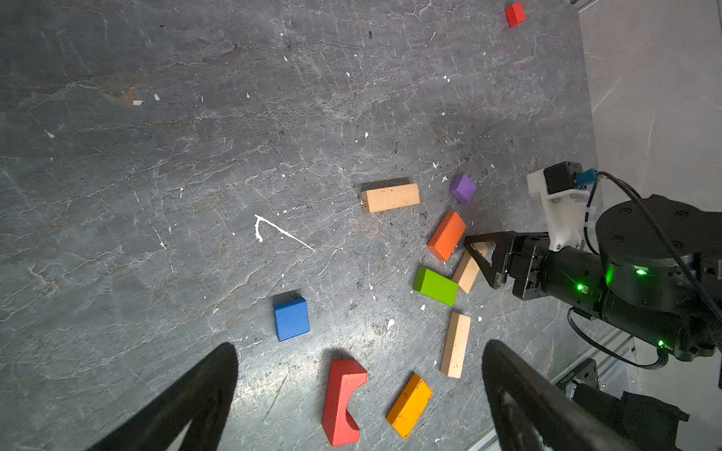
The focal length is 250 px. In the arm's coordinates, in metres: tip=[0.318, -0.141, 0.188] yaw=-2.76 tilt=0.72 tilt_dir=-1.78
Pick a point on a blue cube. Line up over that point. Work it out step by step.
Blue cube: pixel (291, 312)
Spot straight below the gripper: (280, 288)
Gap right in the picture ≈ 0.009 m
Gap up in the picture ≈ -0.020 m
Picture right, in the arm's axes = (cos(yaw), sin(yaw)) = (cos(-2.76), sin(-2.76)) = (-0.928, -0.372)
Picture up, in the arm's axes = (-sin(yaw), cos(yaw)) = (0.372, -0.928)
Move = gap right × picture right + gap up × picture up = 0.009 × (-0.928, -0.372) + (-0.020) × (0.372, -0.928) = (-0.016, 0.015) m
Goal = tip + move = (0.318, -0.141) + (-0.016, 0.015) = (0.302, -0.126) m
Length of the move = √((-0.016)² + 0.015²) = 0.022 m
Lined up already (within 0.02 m)? 0.022 ≥ 0.02, so no
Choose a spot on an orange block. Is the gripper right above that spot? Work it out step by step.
Orange block: pixel (445, 240)
Spot straight below the gripper: (280, 288)
Gap right in the picture ≈ 0.210 m
Gap up in the picture ≈ 0.044 m
Picture right, in the arm's axes = (cos(yaw), sin(yaw)) = (cos(-2.76), sin(-2.76)) = (-0.928, -0.372)
Picture up, in the arm's axes = (-sin(yaw), cos(yaw)) = (0.372, -0.928)
Move = gap right × picture right + gap up × picture up = 0.210 × (-0.928, -0.372) + 0.044 × (0.372, -0.928) = (-0.179, -0.119) m
Goal = tip + move = (0.318, -0.141) + (-0.179, -0.119) = (0.139, -0.260) m
Length of the move = √((-0.179)² + (-0.119)²) = 0.215 m
Lined up (within 0.02 m)? 0.215 ≥ 0.02, so no
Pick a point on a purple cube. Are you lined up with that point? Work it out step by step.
Purple cube: pixel (462, 188)
Spot straight below the gripper: (280, 288)
Gap right in the picture ≈ 0.244 m
Gap up in the picture ≈ 0.112 m
Picture right, in the arm's axes = (cos(yaw), sin(yaw)) = (cos(-2.76), sin(-2.76)) = (-0.928, -0.372)
Picture up, in the arm's axes = (-sin(yaw), cos(yaw)) = (0.372, -0.928)
Move = gap right × picture right + gap up × picture up = 0.244 × (-0.928, -0.372) + 0.112 × (0.372, -0.928) = (-0.185, -0.195) m
Goal = tip + move = (0.318, -0.141) + (-0.185, -0.195) = (0.133, -0.336) m
Length of the move = √((-0.185)² + (-0.195)²) = 0.269 m
Lined up (within 0.02 m)? 0.269 ≥ 0.02, so no
